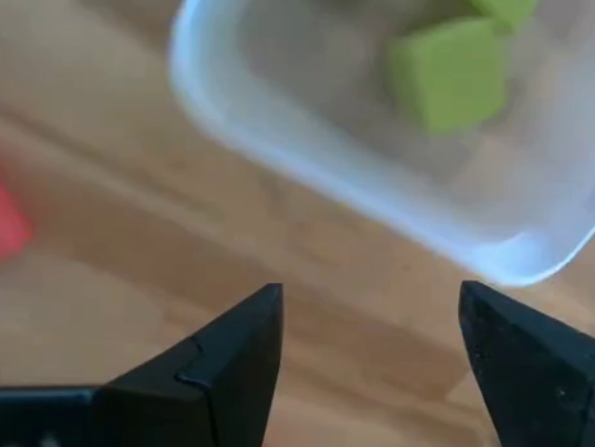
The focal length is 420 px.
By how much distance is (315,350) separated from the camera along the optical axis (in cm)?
21.3

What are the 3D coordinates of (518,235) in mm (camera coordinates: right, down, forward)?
(111, 6, 198)

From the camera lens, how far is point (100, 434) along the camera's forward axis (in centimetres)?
3.9

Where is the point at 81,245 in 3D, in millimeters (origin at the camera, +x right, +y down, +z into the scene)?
(-86, 9, 175)

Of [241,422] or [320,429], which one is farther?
[320,429]

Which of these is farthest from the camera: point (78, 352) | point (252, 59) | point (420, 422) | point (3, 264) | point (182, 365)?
point (420, 422)

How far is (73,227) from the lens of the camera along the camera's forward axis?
17.1 centimetres

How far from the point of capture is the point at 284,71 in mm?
155

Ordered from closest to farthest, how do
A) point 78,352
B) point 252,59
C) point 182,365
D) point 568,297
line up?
point 182,365 < point 252,59 < point 78,352 < point 568,297

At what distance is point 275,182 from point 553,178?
0.130 metres

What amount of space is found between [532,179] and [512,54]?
2.32 inches

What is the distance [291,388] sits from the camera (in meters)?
0.223

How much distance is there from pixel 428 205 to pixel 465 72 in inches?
2.37

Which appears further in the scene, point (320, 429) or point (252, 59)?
point (320, 429)

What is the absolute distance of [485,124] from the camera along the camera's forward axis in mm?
171

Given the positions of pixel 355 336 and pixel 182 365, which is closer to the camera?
pixel 182 365

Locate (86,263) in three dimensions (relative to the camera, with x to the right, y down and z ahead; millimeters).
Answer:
(-86, 16, 179)

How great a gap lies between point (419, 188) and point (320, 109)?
57mm

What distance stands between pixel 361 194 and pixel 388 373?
110mm

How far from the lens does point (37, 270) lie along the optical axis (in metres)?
0.178

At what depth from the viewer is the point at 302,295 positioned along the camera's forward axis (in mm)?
198

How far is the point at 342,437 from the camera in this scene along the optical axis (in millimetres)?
245

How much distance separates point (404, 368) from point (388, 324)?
0.114ft
